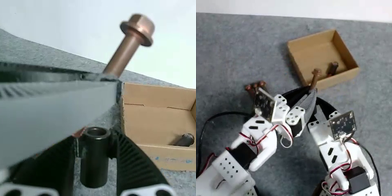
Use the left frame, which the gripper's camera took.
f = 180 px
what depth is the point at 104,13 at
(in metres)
0.46 m

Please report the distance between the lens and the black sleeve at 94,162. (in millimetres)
112 mm

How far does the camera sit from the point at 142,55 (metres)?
0.47 m

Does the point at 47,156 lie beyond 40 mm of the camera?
Yep

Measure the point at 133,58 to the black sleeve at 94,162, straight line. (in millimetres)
417 mm

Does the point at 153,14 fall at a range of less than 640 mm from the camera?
Yep

